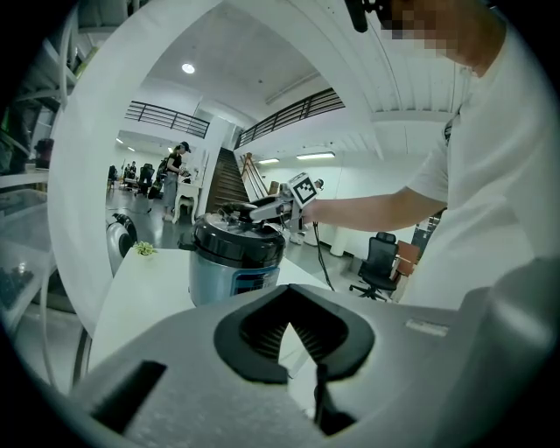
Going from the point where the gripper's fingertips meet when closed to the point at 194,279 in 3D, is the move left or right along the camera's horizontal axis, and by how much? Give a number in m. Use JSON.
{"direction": "left", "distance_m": 0.212}

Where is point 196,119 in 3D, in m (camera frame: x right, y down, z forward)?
(-3.629, -4.335, 4.120)

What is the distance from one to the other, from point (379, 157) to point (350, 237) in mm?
1966

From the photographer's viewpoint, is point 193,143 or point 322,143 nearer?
point 322,143

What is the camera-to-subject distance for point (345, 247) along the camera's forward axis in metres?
2.740

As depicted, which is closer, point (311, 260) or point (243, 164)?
point (311, 260)

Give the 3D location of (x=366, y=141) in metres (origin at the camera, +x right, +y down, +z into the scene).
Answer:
(1.777, -1.737, 2.291)

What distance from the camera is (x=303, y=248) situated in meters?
2.763

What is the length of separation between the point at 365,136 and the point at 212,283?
3.240m

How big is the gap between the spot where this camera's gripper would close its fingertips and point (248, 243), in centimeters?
16.0

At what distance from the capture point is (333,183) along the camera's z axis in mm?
3324

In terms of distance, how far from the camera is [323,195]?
350.8cm

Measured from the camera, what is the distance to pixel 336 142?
2.774 m

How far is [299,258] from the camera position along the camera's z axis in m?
2.228

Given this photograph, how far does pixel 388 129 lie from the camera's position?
1653 millimetres

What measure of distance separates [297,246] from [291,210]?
259.4 centimetres

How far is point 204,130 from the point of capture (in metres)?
4.627

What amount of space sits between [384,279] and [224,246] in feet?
7.333

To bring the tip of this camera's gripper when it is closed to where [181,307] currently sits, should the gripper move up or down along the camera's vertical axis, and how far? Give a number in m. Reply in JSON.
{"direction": "down", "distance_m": 0.176}

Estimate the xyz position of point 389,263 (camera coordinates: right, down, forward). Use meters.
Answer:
(1.698, 0.659, 1.718)

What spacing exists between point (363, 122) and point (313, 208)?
2.415m

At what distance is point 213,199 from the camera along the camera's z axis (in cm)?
231.4

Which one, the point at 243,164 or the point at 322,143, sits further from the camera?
the point at 243,164

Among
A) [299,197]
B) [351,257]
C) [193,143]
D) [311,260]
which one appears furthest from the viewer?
[193,143]

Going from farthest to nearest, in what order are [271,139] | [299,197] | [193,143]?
1. [193,143]
2. [271,139]
3. [299,197]

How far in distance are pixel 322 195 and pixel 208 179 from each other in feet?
9.180

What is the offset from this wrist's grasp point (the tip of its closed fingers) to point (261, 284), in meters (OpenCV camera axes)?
(-0.055, 0.081, 0.156)
